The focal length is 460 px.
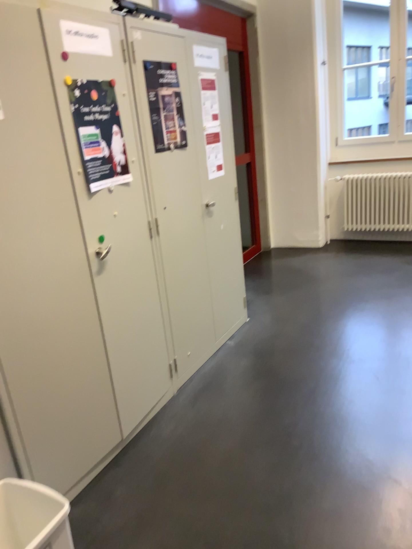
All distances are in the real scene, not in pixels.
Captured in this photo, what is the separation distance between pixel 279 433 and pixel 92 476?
0.86 meters

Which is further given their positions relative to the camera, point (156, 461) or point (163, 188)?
point (163, 188)

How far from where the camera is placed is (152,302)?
2.32m

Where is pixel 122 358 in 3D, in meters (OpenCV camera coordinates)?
(-0.38, 0.41, 2.11)

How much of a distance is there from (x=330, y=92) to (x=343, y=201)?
1.12m

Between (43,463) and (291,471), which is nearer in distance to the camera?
(43,463)

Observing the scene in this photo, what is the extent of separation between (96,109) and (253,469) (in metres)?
1.63

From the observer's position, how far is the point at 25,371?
162 cm

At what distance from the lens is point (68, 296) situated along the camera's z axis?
5.86 ft

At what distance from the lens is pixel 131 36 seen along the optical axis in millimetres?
2018

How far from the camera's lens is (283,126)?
4.77 m

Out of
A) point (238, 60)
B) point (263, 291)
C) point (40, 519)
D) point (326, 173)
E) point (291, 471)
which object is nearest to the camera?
point (40, 519)

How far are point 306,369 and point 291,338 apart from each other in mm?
408

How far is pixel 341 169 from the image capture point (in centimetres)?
490

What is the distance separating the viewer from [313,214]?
4938 millimetres

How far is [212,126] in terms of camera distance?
9.05 feet

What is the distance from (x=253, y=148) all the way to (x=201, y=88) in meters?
2.21

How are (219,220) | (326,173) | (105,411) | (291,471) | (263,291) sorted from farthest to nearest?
1. (326,173)
2. (263,291)
3. (219,220)
4. (105,411)
5. (291,471)

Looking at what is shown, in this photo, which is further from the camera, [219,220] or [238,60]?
[238,60]

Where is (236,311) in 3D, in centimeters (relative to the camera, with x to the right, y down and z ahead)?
(22, 30, 324)

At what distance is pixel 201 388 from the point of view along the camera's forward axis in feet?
8.41

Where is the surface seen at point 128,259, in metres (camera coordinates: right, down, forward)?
(-0.35, -0.04, 2.12)

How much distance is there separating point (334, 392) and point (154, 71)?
187cm
